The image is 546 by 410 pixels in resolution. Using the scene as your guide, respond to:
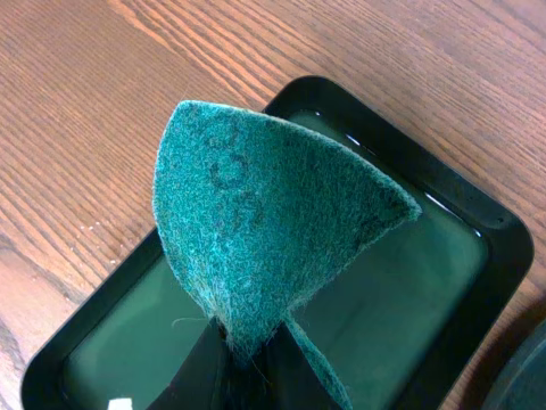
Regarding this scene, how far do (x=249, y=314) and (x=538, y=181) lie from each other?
0.974ft

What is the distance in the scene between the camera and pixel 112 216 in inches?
10.01

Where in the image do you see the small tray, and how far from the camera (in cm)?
[511,246], 24.6 cm

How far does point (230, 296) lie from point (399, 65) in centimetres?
28.7

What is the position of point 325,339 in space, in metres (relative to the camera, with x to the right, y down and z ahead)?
(0.034, 0.089, 0.245)

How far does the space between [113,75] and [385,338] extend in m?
0.278

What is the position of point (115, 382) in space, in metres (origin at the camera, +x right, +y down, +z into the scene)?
(-0.100, 0.112, 0.225)

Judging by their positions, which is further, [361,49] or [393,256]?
[361,49]

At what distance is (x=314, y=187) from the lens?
89 millimetres

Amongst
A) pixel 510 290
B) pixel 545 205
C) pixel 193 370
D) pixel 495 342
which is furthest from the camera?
pixel 545 205

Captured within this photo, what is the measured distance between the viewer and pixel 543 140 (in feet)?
0.986

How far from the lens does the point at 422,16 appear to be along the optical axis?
0.323 metres

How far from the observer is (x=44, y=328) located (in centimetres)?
23.2

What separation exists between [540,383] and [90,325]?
0.949ft

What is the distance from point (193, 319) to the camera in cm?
24.0

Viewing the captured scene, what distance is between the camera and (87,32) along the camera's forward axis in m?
0.291

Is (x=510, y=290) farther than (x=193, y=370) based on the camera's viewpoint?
Yes

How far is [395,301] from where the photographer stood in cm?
25.6
